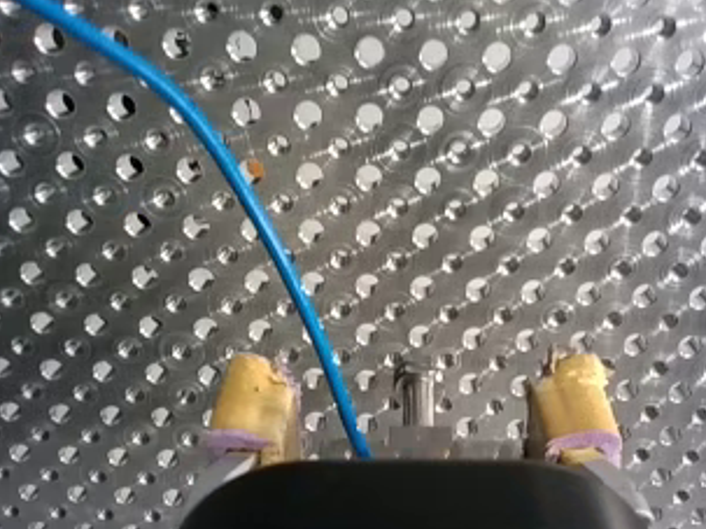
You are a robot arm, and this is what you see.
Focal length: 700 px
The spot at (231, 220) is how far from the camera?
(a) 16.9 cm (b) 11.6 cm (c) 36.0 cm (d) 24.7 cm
(d) 24.7 cm
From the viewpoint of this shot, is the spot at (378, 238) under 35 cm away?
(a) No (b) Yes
(b) Yes
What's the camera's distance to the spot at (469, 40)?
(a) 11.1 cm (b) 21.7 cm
(b) 21.7 cm
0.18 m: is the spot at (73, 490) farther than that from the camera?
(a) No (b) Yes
(b) Yes
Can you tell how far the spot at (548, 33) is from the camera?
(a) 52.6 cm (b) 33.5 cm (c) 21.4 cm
(c) 21.4 cm
